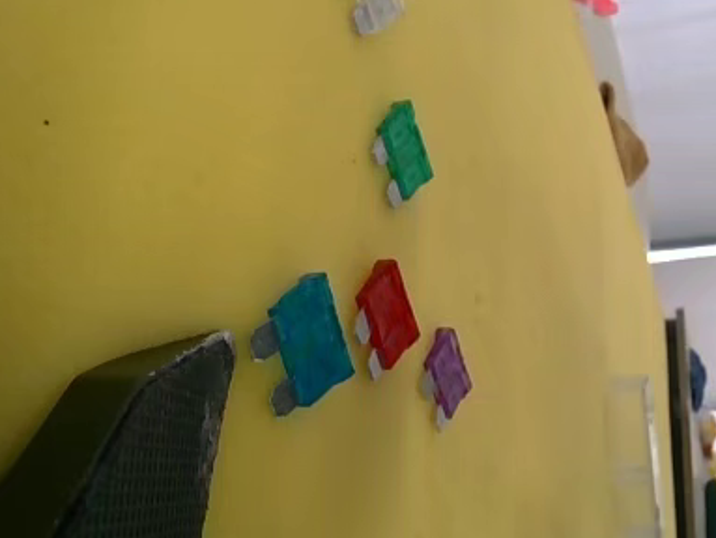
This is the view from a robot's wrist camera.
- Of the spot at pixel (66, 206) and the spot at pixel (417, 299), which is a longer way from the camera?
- I think the spot at pixel (417, 299).
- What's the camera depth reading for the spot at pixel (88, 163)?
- Approximately 3.4 inches.
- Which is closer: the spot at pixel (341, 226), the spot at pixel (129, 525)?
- The nearer one is the spot at pixel (129, 525).
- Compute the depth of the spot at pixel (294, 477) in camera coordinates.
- About 4.6 inches from the camera.
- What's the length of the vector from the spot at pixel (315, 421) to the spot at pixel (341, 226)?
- 1.5 inches or so.
